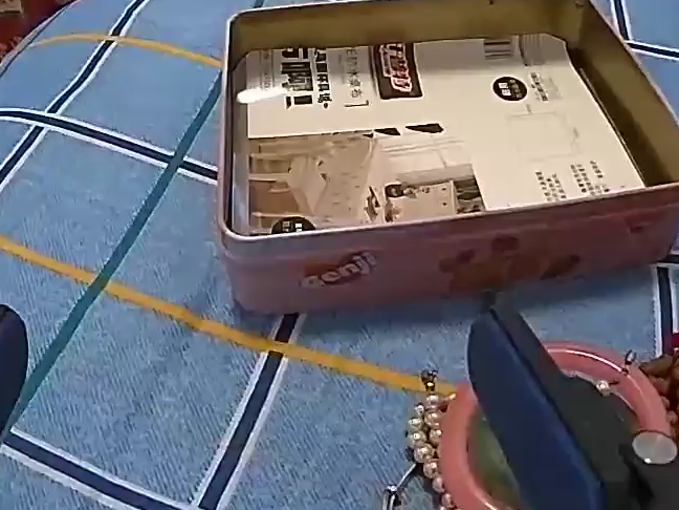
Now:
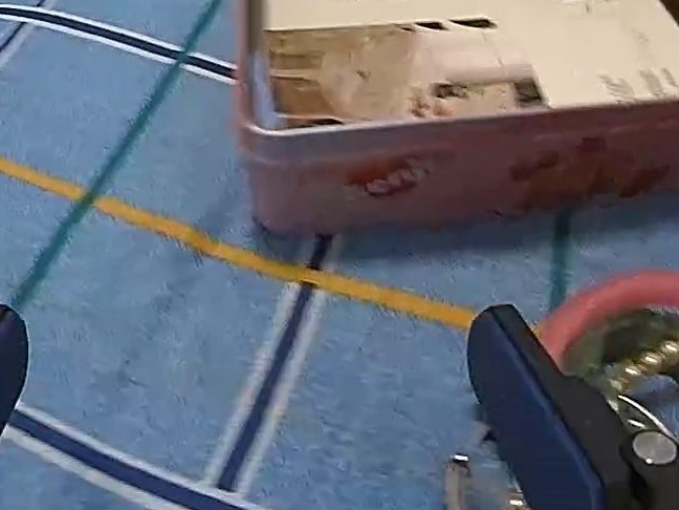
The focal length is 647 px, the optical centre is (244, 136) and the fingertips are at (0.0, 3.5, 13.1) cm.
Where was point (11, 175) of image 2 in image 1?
[33, 262]
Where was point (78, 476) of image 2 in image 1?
[93, 500]
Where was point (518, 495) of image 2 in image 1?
out of view
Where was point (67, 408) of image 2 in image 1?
[84, 449]
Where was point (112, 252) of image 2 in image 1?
[118, 327]
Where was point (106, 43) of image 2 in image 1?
[109, 148]
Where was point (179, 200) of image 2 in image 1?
[172, 284]
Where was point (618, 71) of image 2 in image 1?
[551, 167]
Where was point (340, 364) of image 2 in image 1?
[300, 416]
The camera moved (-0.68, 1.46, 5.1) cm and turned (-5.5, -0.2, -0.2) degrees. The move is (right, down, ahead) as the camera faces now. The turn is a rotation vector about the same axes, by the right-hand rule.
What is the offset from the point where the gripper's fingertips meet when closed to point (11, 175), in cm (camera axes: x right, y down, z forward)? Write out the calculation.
Same point in image 1: (33, 262)
Lens distortion: small
Corrected for the turn = (33, 262) rotated by (5.5, 0.2, 0.2) degrees = (38, 198)
Disparity in x = 38 - 11 = 27 px
Pixels from centre = 38 - 244 = -206 px
Depth = (focal length × move right - pixels from centre × move ahead) / disparity = (647 × (-0.68) - (-206) × 5.1) / 27 = (-439.96 - (-1050.6)) / 27 = 610.64 / 27 = 22.6 cm
Right of the camera ≈ -8.6 cm
Down from the camera ≈ 1.4 cm
From the fingertips = (right, down, depth) - fingertips = (-8.6, 1.4, 22.6) - (0.0, 3.5, 13.1) = (-8.6, -2.1, 9.5) cm
Would the fingertips close on that exact spot? no
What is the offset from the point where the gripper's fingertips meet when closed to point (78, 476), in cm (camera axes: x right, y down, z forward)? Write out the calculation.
Same point in image 1: (93, 500)
Lens distortion: too large to triangulate
Depth by eye ≈ 14.7 cm
Right of the camera ≈ -4.3 cm
Down from the camera ≈ 8.8 cm
From the fingertips = (right, down, depth) - fingertips = (-4.3, 8.8, 14.7) - (0.0, 3.5, 13.1) = (-4.3, 5.3, 1.6) cm
Would the fingertips close on that exact spot? no
